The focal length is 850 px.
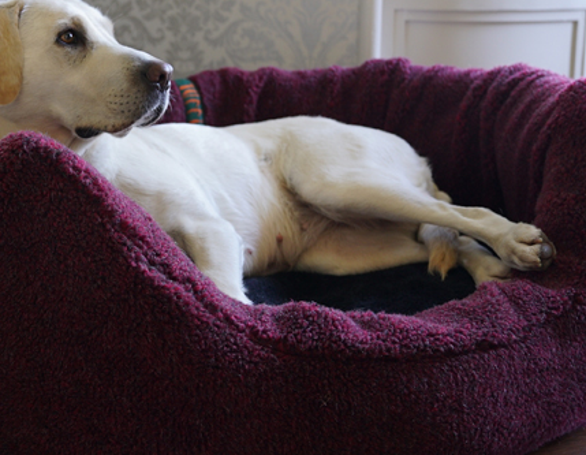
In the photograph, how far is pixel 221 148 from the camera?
7.14ft

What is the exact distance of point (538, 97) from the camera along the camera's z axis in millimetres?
2150

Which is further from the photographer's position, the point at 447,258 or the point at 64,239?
the point at 447,258

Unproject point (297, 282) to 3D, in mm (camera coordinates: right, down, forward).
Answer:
(10, 142, 2238)

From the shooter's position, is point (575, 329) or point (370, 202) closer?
point (575, 329)

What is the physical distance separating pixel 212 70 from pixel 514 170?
103cm

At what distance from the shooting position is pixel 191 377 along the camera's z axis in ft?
4.59

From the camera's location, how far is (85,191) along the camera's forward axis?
1.39m

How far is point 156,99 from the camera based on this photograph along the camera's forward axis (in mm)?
1641

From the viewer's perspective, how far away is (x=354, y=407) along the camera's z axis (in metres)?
1.45

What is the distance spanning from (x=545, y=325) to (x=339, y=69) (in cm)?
129

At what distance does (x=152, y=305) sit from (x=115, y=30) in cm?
161

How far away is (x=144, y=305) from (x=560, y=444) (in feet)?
2.96

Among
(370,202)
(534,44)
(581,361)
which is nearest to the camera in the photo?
(581,361)

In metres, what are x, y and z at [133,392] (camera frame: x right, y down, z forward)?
(-0.27, 0.27, 1.41)

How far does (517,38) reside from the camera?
314 centimetres

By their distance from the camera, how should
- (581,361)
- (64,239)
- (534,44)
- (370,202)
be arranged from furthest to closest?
(534,44) > (370,202) > (581,361) > (64,239)

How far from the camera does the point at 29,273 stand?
1.43 metres

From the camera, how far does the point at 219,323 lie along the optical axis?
1.42m

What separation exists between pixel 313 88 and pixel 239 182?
637 millimetres

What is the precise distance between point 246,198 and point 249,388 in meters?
0.80

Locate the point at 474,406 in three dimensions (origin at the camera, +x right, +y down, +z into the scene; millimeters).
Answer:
(316, 312, 1522)
